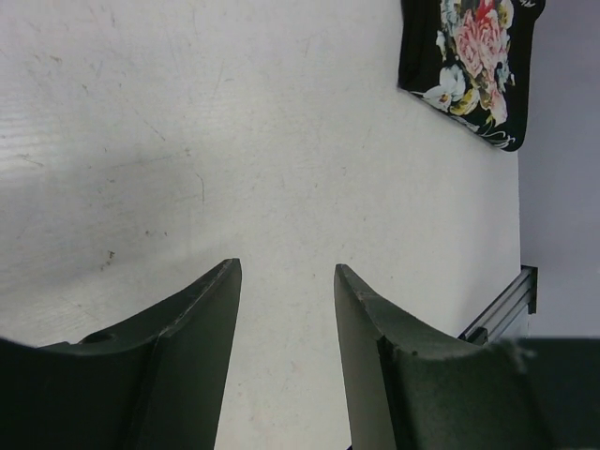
The camera is separated from the spot at x=272, y=173 by 28.1cm.
Seen from the camera, the spot at x=137, y=410 lies at a depth of 6.1cm.
Going straight from the spot at x=137, y=410 to the spot at x=166, y=132 covers 19.5cm.
The camera is separated from the spot at x=63, y=229 by 19.4cm.
The z-distance from the camera to the spot at x=157, y=132 is 22.2cm.
From the lens, the spot at x=233, y=294 is about 13.9cm away.
